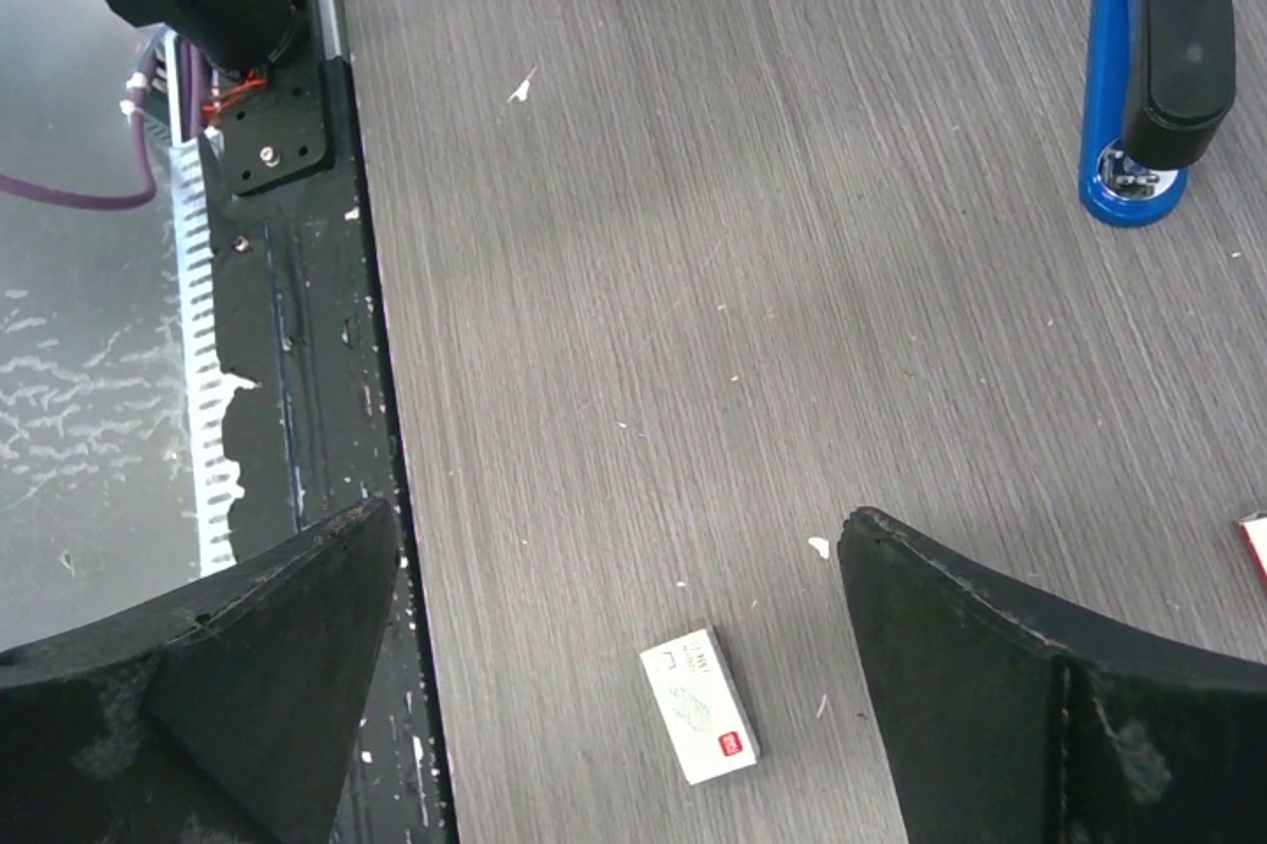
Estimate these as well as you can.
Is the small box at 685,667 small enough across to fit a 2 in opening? yes
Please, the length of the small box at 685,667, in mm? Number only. 55
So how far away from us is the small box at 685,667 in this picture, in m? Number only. 0.315
